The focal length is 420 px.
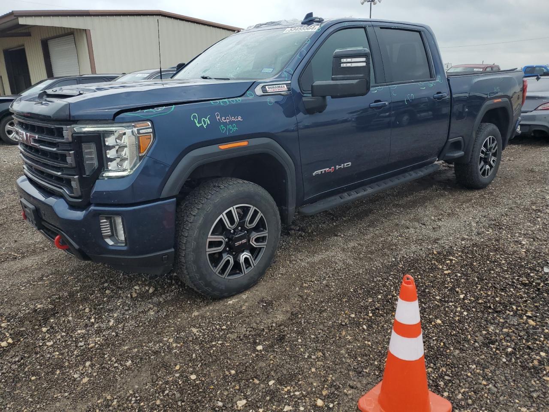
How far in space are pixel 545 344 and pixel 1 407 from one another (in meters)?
3.07

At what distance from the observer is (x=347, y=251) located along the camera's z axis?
3891 millimetres

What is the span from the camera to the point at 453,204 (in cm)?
507

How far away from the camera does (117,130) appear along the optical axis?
244 cm

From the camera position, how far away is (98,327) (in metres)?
2.83

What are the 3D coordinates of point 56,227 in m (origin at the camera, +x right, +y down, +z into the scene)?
(-1.46, 0.14, 2.78)

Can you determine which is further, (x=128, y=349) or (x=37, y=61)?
(x=37, y=61)

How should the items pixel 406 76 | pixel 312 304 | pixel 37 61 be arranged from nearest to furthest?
pixel 312 304 → pixel 406 76 → pixel 37 61

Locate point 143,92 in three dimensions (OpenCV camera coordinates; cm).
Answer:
(-82, -71, 260)

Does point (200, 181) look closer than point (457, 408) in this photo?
No

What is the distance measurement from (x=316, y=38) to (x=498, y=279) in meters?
2.42

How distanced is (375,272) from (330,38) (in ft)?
6.66

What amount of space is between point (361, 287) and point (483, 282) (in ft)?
3.08

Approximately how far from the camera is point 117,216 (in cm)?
254

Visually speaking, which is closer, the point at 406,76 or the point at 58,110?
the point at 58,110

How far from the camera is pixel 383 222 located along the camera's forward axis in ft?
15.0

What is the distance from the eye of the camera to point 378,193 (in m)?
5.75

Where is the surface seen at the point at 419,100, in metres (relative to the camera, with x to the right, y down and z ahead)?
(1.49, -1.08, 4.26)

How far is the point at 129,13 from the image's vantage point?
15.0m

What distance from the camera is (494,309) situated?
285 cm

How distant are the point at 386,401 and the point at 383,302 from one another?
3.52 ft

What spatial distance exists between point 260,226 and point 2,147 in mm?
9011

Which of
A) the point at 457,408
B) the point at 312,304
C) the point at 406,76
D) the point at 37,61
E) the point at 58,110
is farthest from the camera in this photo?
the point at 37,61
